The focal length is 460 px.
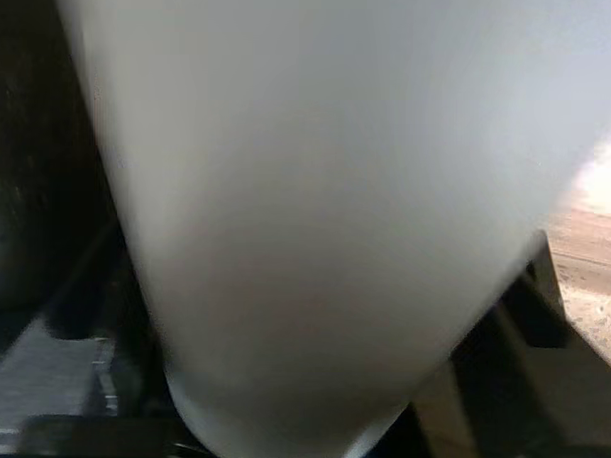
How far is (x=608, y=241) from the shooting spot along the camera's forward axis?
19.0 cm

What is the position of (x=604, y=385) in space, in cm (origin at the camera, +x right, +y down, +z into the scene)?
(4.2, 2.2, 7.0)

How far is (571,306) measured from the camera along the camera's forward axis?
0.203m

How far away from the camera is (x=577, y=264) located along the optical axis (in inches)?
7.79

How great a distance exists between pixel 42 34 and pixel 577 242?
0.645 ft

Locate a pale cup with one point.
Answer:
[331,176]

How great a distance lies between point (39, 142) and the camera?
3.90 inches

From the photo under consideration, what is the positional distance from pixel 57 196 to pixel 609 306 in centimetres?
20.9

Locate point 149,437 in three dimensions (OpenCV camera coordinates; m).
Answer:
(-0.020, 0.027, 0.058)

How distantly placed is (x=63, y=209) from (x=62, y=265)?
0.76 inches

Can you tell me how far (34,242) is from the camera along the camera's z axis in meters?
0.114

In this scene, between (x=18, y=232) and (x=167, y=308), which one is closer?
(x=167, y=308)

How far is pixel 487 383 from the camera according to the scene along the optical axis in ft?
0.261

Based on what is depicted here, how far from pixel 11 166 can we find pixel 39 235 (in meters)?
0.023

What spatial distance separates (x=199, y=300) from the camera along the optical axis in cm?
6.2

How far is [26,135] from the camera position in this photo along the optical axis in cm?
9.6

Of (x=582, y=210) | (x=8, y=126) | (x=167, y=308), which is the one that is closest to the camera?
(x=167, y=308)
